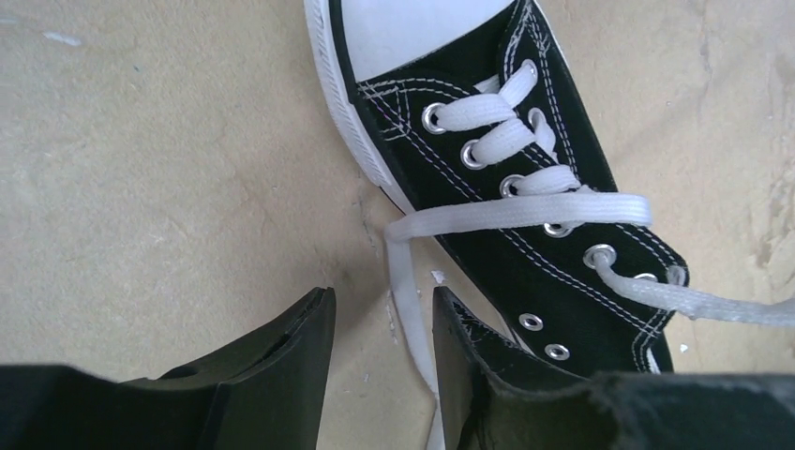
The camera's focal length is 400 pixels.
Input: Tracing a straight line with your finger from the white shoelace at pixel (547, 199) toward the white rubber at pixel (349, 124), do you move right or left?
Output: Left.
Input: Which side of the white rubber at pixel (349, 124), right or left from the camera's view, can a gripper come in from sideways with no risk of bumping the white shoelace at pixel (547, 199)?
Output: Left.
